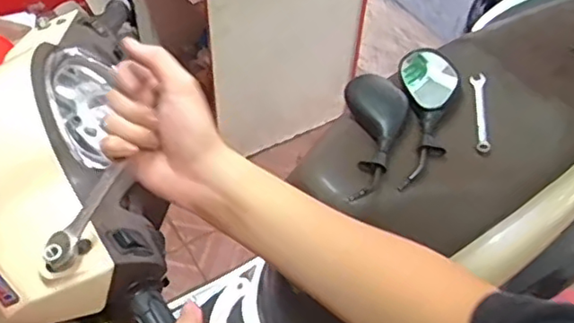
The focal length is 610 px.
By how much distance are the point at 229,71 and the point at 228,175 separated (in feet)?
4.558

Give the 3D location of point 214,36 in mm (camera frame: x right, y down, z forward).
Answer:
(-200, -347, 1679)

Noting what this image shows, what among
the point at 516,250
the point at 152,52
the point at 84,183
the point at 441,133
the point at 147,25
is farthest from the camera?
the point at 147,25

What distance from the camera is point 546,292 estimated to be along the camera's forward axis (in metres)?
1.130

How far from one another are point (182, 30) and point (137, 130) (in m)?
1.837

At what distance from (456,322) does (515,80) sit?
641mm

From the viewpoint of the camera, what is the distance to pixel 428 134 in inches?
36.27

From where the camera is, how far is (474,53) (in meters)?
1.025

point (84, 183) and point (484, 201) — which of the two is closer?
point (84, 183)

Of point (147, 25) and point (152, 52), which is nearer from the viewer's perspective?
point (152, 52)

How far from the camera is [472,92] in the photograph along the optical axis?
3.216 feet

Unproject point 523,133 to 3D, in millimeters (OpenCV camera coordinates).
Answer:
(378, -45, 969)

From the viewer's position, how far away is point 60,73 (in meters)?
0.612

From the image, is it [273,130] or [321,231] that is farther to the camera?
[273,130]

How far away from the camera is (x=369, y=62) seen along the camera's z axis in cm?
235.7

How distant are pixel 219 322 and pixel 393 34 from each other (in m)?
1.644

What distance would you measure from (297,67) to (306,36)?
0.110 metres

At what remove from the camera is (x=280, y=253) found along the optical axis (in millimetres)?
471

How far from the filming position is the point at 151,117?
0.463 meters

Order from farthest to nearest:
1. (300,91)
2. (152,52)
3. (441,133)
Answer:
(300,91) → (441,133) → (152,52)

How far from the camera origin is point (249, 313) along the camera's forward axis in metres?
1.221

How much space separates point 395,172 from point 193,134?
0.499m

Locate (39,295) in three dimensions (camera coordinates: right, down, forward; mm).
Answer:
(-194, 105, 473)
